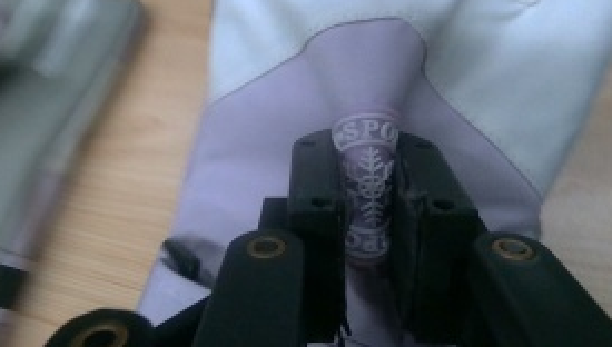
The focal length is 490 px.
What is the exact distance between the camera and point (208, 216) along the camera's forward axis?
0.549 ft

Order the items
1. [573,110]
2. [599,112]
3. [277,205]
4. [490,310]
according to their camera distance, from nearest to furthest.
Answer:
1. [490,310]
2. [277,205]
3. [573,110]
4. [599,112]

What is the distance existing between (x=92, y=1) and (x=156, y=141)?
84mm

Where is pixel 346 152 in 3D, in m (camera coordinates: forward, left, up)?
(0.098, -0.008, 0.004)

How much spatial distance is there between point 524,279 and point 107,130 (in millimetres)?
216

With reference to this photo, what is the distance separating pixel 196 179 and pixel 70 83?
9.5 centimetres

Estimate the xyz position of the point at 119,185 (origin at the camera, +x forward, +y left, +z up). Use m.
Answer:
(0.223, 0.086, -0.005)

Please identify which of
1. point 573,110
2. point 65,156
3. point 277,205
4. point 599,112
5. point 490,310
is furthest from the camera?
point 65,156

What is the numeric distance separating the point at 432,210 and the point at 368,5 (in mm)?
68

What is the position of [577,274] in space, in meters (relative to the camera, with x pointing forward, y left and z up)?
(0.174, -0.098, -0.036)

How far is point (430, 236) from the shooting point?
0.07 metres

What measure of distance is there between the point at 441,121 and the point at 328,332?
87 millimetres

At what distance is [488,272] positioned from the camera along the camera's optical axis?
2.60 inches

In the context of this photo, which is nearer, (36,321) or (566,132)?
(566,132)

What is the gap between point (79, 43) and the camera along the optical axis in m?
0.23

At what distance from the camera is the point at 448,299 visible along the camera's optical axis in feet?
0.26

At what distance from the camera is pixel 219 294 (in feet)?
0.20

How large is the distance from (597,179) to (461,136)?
7.6 cm

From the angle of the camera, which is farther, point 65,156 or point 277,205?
point 65,156

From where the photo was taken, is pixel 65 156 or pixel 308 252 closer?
pixel 308 252

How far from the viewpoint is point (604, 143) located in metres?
0.19

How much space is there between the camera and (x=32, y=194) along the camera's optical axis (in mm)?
208

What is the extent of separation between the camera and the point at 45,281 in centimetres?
21.2
